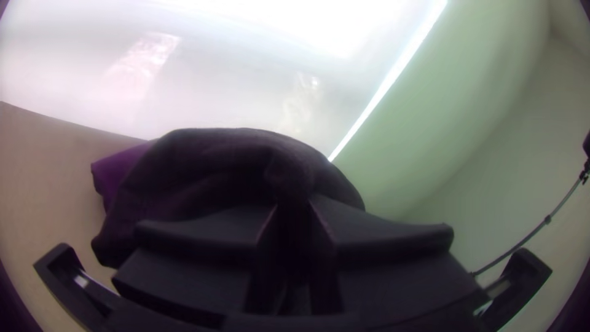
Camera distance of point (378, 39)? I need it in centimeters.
39.9 cm
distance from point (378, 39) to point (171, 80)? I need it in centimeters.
44.6 cm
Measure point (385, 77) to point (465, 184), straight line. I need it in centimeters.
98.8 cm
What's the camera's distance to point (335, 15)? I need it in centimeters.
35.1 cm
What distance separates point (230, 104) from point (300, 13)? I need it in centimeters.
24.0 cm
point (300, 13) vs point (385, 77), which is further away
point (385, 77)
